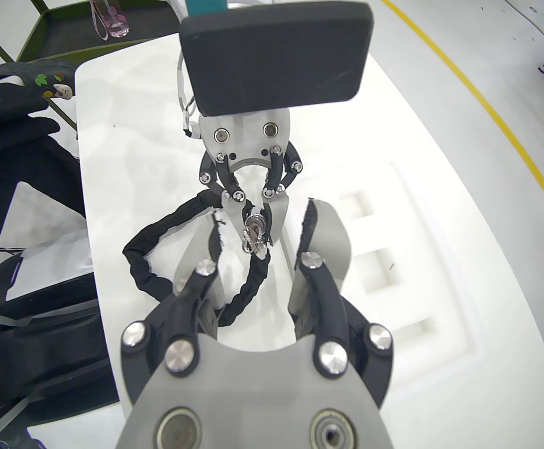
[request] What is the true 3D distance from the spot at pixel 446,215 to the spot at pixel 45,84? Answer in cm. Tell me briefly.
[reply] approx 98.3 centimeters
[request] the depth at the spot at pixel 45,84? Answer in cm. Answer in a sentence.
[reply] I'd estimate 50.3 centimeters.
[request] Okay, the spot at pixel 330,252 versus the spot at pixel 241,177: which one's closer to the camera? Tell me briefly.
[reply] Closer: the spot at pixel 330,252
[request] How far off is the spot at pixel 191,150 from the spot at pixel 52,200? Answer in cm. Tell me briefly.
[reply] 99.5 centimeters
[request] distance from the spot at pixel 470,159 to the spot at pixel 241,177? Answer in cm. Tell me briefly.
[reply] Approximately 146.9 centimeters.
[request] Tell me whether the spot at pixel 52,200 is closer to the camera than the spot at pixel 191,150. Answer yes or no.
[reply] no
